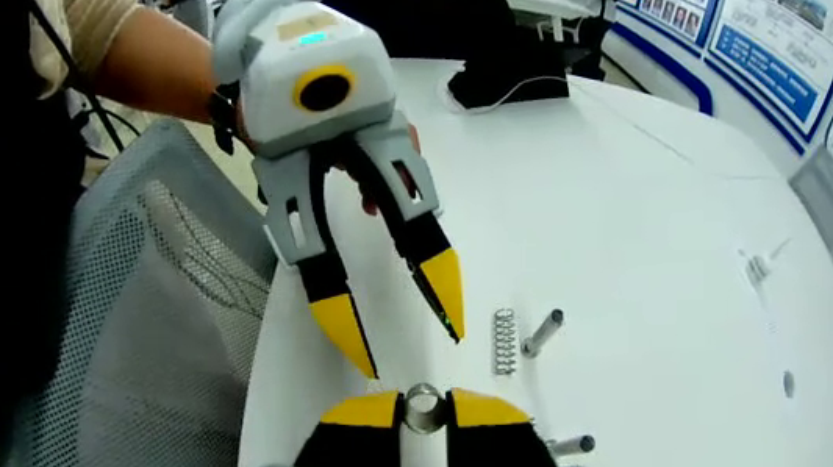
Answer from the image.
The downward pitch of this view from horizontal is 50°.
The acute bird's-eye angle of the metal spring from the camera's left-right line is 85°.
